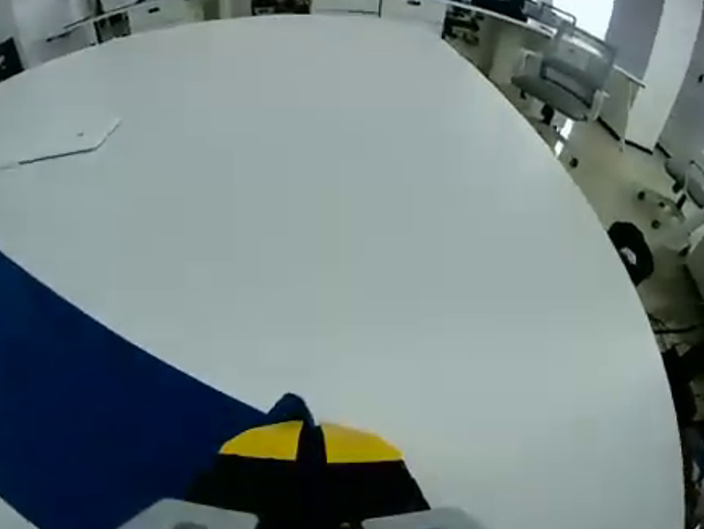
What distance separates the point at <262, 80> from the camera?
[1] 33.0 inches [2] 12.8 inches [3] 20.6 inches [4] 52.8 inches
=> [2] 12.8 inches
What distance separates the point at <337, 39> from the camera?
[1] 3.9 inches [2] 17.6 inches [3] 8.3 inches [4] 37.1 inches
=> [2] 17.6 inches
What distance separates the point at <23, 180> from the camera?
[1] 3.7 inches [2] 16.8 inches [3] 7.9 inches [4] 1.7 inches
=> [3] 7.9 inches
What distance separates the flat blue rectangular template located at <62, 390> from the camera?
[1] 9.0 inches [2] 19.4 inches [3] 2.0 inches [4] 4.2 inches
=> [4] 4.2 inches
